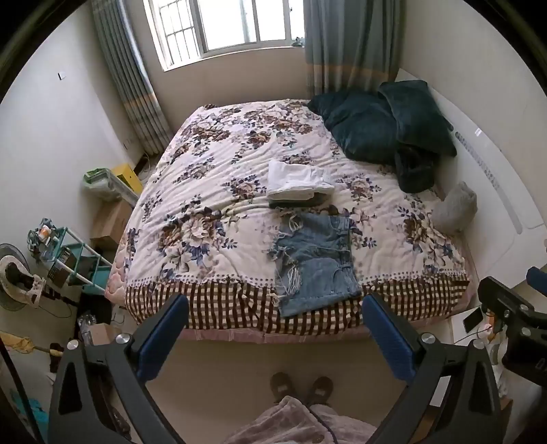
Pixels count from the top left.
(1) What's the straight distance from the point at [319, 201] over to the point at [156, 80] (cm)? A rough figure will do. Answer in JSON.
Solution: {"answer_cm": 221}
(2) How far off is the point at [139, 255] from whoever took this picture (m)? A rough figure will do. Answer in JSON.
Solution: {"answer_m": 0.89}
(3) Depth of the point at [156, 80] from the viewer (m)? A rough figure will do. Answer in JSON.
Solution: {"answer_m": 1.57}
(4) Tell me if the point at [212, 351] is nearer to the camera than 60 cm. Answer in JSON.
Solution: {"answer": false}
